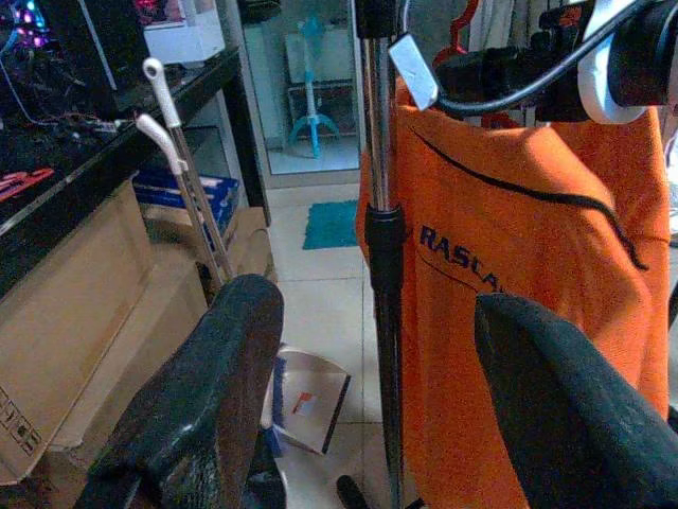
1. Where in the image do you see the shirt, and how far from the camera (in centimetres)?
[593, 281], 26.1 cm
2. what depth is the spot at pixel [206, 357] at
approx. 6.9 cm
